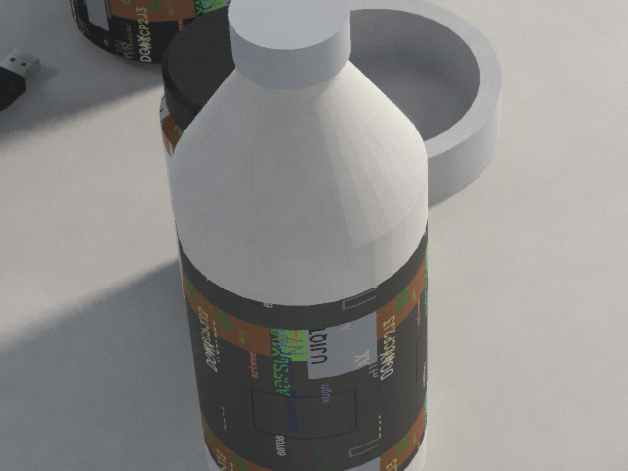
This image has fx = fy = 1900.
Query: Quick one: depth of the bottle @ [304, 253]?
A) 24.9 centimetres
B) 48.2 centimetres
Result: B)
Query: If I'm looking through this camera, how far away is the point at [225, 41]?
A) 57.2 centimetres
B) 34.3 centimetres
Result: A)
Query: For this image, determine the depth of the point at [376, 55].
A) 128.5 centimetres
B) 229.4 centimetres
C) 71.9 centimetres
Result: C)
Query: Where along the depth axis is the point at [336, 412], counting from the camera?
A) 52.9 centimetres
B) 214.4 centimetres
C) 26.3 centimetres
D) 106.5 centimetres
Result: A)
